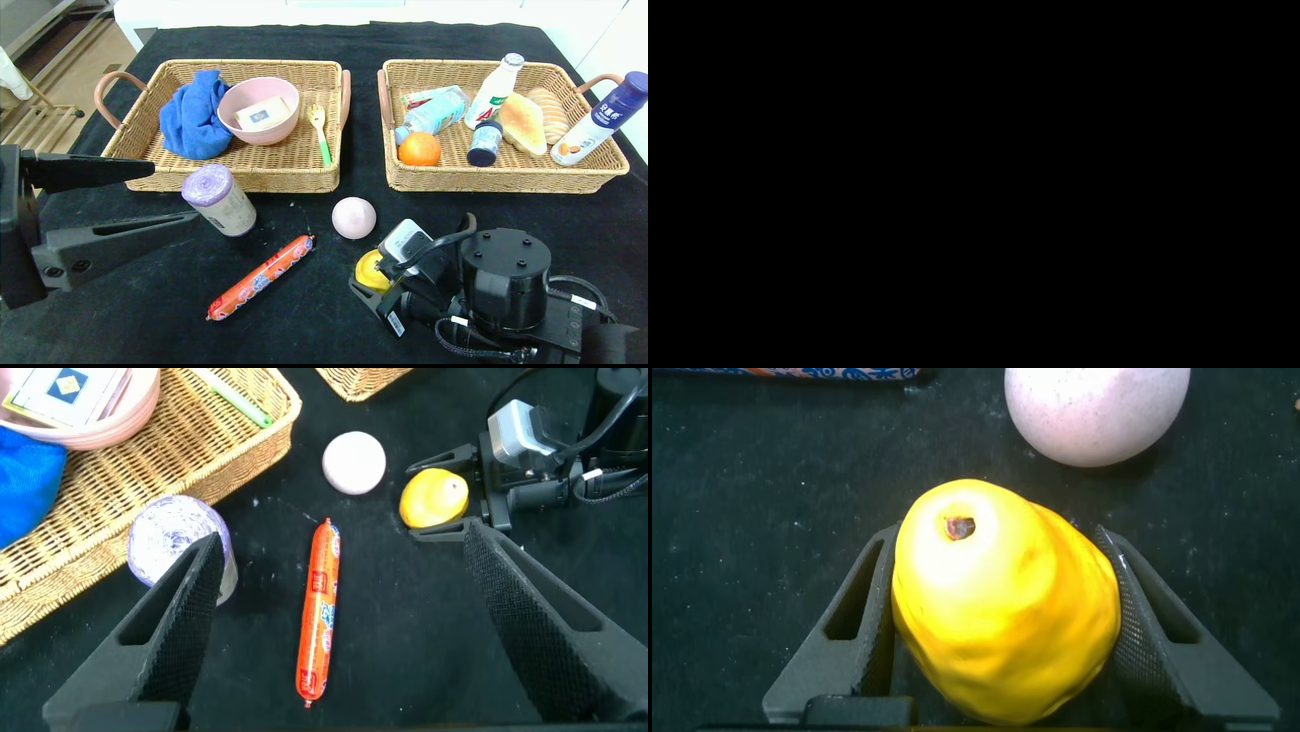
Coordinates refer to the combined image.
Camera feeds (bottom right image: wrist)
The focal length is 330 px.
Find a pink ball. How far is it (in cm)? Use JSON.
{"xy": [1096, 408], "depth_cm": 11.0}
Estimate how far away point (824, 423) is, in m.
0.155
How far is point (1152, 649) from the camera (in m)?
0.077
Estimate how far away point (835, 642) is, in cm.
7.6
